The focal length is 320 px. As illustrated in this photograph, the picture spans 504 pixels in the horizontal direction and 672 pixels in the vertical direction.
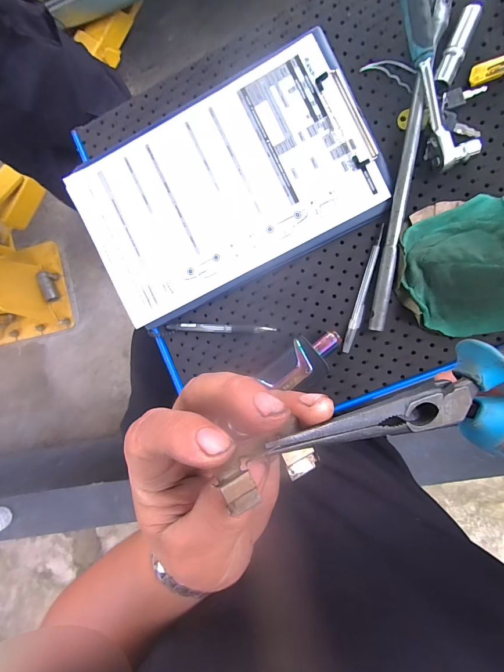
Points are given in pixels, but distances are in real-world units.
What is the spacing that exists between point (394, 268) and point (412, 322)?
6.7cm

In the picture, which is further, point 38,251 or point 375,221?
point 38,251

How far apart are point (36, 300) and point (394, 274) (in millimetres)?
1606

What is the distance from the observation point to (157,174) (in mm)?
407

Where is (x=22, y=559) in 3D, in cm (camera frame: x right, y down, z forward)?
(-113.8, 111.0, 161.8)

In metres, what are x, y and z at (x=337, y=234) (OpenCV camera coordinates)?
(0.102, -0.122, 0.388)

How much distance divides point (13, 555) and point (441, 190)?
2271mm

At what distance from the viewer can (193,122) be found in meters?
0.400

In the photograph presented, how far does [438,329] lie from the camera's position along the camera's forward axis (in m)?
0.367

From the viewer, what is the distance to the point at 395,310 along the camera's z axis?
1.253ft

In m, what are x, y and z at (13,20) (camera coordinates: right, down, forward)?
(-0.392, -0.521, 0.539)

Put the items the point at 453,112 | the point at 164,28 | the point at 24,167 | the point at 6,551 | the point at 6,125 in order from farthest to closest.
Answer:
the point at 6,551 → the point at 164,28 → the point at 24,167 → the point at 6,125 → the point at 453,112

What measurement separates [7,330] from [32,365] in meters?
0.190

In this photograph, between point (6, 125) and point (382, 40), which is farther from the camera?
point (6, 125)

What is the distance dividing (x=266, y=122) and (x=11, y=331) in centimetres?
161.0

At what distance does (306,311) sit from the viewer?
398mm

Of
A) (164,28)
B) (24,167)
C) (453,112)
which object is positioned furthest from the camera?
(164,28)

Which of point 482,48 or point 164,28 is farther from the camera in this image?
point 164,28

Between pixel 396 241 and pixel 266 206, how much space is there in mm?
156

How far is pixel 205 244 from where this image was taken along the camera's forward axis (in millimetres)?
404

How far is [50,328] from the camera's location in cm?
150.4

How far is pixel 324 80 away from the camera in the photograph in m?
0.375

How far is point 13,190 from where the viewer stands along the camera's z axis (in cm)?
118.0
